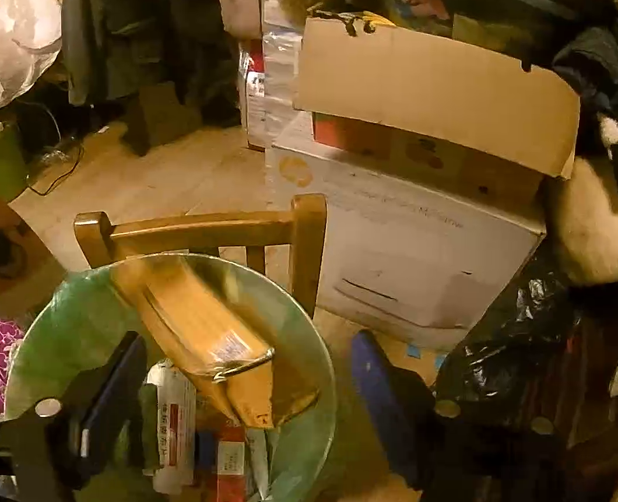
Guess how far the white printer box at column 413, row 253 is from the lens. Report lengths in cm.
Roughly 63.9 cm from the viewpoint.
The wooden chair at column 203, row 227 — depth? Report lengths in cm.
33.3 cm.
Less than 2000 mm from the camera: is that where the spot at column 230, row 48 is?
Yes
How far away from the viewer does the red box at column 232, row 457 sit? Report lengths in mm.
Estimated at 261 mm.
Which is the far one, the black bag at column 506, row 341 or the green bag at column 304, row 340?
The black bag is the farther one.
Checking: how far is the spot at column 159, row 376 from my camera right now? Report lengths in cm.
About 31.6 cm from the camera.
